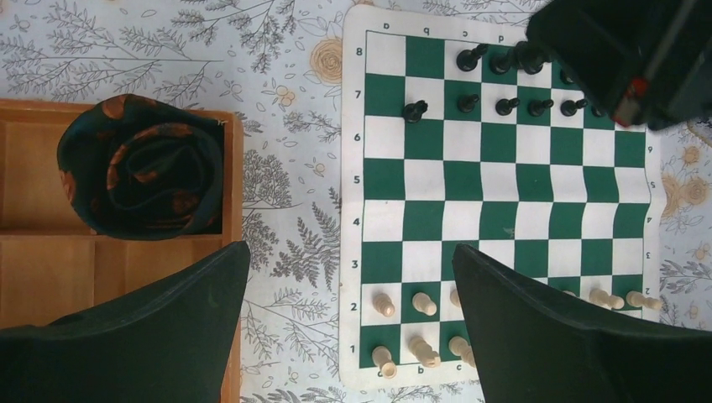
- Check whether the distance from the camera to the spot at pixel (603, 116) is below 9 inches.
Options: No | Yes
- No
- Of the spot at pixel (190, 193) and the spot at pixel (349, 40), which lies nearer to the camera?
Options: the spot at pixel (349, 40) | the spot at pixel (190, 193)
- the spot at pixel (190, 193)
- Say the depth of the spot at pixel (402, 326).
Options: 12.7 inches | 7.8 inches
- 12.7 inches
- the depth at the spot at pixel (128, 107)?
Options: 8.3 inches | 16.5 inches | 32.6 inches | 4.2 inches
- 8.3 inches
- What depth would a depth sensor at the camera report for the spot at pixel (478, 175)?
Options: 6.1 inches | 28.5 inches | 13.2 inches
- 13.2 inches
